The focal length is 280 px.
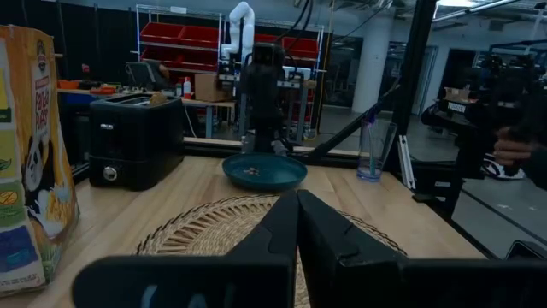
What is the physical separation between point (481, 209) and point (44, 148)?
307.7 cm

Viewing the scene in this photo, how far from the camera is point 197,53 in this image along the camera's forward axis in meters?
3.83

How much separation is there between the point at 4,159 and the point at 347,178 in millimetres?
628

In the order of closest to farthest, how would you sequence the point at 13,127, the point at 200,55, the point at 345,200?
the point at 13,127
the point at 345,200
the point at 200,55

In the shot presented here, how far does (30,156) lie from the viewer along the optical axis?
0.879ft

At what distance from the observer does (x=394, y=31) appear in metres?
4.74

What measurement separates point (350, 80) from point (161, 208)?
194.73 inches

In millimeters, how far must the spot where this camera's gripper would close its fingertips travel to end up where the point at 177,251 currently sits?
315

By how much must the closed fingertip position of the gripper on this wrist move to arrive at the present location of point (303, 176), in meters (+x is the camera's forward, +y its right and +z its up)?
(0.510, 0.053, -0.026)

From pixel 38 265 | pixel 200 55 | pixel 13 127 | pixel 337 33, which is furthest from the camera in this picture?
pixel 337 33

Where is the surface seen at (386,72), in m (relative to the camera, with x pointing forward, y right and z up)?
(4.766, 1.928, 1.454)

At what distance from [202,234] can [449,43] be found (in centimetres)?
525.2

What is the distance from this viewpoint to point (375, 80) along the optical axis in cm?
486.4

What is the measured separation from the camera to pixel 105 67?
3984mm

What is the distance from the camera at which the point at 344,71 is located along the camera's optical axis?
4899mm

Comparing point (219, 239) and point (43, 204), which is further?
point (219, 239)

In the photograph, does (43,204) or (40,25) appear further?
(40,25)

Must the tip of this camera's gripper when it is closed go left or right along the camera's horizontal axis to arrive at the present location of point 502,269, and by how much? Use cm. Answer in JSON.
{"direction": "right", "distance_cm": 1.9}

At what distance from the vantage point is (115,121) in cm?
49.8

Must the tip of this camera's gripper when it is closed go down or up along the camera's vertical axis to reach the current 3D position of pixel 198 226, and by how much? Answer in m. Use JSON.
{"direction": "down", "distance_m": 0.090}

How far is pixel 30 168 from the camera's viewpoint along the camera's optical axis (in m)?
0.27

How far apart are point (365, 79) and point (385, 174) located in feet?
14.98

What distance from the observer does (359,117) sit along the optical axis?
0.74 meters

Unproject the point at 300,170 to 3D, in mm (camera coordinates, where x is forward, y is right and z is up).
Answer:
(665, 60, -34)

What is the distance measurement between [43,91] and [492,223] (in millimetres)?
2863

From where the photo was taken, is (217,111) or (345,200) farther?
(217,111)

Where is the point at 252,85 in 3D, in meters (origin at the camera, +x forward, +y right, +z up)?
(0.556, -0.046, 0.143)
